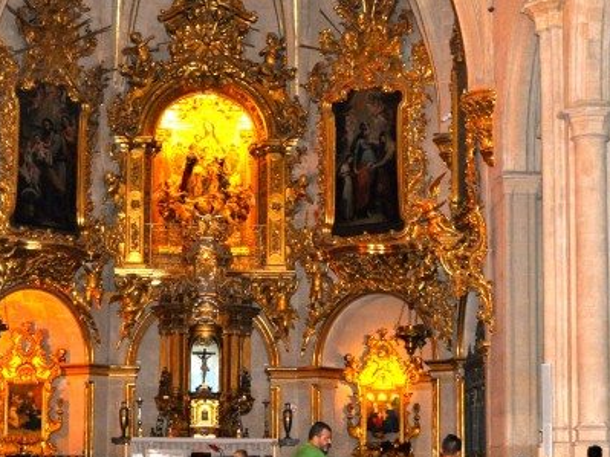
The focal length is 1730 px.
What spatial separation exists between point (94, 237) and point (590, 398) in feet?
45.0

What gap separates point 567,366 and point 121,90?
1468 cm

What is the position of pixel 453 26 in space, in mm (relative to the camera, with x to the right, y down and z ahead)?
(2484, -3384, 29134)

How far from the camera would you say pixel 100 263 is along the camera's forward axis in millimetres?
31456

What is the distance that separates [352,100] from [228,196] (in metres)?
3.00

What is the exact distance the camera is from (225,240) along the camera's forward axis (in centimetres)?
3161

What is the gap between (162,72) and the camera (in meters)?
32.3

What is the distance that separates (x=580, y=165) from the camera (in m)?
20.3

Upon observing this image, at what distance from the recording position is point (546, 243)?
68.9ft

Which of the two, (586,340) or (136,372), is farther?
(136,372)

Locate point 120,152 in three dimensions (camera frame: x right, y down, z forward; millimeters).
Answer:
(-3463, -1430, 32309)

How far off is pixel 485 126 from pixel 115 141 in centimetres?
935

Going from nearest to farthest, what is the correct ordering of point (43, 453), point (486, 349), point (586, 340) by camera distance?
point (586, 340) → point (486, 349) → point (43, 453)

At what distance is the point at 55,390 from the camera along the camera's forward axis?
1232 inches

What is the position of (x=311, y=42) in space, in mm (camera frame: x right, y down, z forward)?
(117, -3545, 32907)

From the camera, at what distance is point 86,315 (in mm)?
31062

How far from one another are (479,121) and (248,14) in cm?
837

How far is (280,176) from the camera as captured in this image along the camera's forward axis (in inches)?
1264

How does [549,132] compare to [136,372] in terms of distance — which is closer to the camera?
[549,132]

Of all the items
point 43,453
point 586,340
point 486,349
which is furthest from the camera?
point 43,453

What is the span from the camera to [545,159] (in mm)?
21255

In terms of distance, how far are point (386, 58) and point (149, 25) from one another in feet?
15.8
